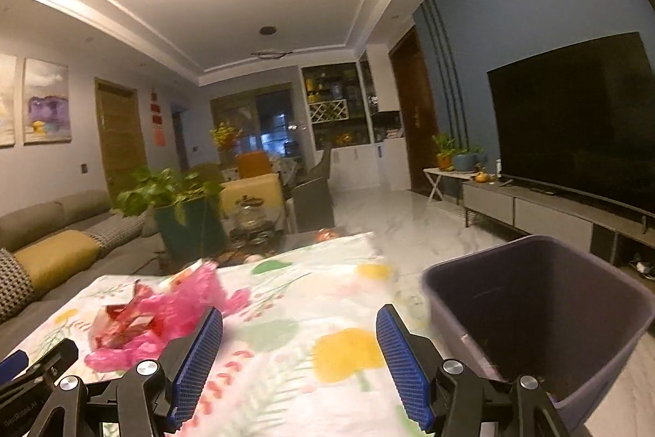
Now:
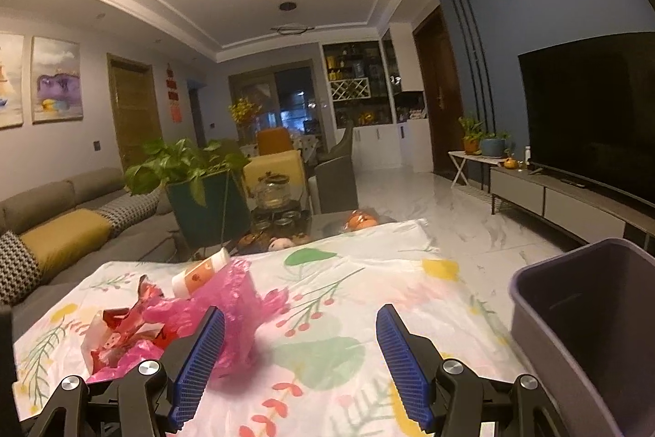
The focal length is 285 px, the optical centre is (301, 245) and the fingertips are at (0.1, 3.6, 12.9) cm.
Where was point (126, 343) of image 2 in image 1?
[124, 332]
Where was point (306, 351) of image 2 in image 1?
[257, 330]
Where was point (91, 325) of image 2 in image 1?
[94, 319]
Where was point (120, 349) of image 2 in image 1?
[119, 337]
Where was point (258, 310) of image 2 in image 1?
[225, 304]
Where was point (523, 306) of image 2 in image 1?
[432, 295]
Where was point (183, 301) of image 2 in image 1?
[169, 295]
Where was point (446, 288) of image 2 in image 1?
[374, 285]
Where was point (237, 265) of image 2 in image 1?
[207, 266]
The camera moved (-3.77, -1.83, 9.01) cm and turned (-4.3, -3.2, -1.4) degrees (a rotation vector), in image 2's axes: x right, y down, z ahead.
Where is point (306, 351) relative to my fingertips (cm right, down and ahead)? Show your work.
Match in image 1: (257, 330)
Lens distortion: small
With the camera's turn undone = (257, 330) rotated by (4.3, 3.2, 1.4) degrees = (272, 306)
Shift in y = 306 - 351 = -45 px
Pixels from centre = 306 - 245 = 61 px
Depth = (focal length · move down - pixels from centre · move ahead) / shift = (285 · (-1.83) - 61 · 9.01) / (-45) = (-521.55 - 549.61) / (-45) = -1071.16 / (-45) = 23.8 cm
Right of the camera ≈ 0.4 cm
Down from the camera ≈ 9.4 cm
Offset = (right, down, depth) - fingertips = (0.4, 9.4, 23.8) - (0.1, 3.6, 12.9) = (0.3, 5.8, 10.9) cm
Between the fingers? no
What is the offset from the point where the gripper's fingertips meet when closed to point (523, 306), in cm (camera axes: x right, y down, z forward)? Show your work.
Match in image 1: (432, 295)
Lens distortion: too large to triangulate
Depth by eye ≈ 17.4 cm
Right of the camera ≈ 17.9 cm
Down from the camera ≈ 5.0 cm
Offset = (right, down, depth) - fingertips = (17.9, 5.0, 17.4) - (0.1, 3.6, 12.9) = (17.8, 1.4, 4.5) cm
Between the fingers? no
